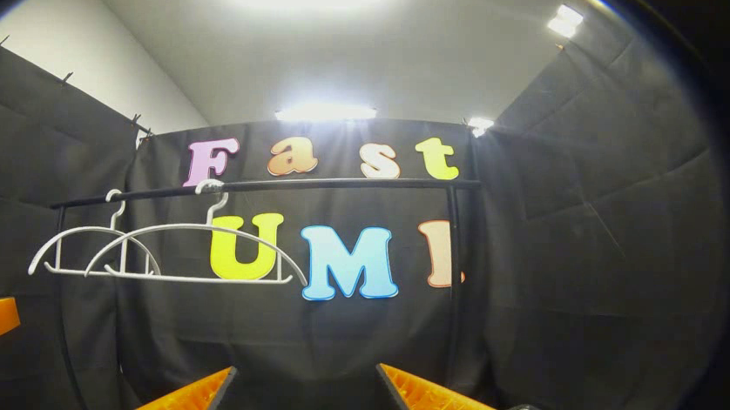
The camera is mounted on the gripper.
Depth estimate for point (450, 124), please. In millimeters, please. 1528
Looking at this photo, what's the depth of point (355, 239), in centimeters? 106.7
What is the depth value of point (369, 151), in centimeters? 134.4
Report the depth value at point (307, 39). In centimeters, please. 191.6
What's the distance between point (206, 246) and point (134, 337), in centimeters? 54.4
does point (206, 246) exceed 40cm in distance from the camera yes
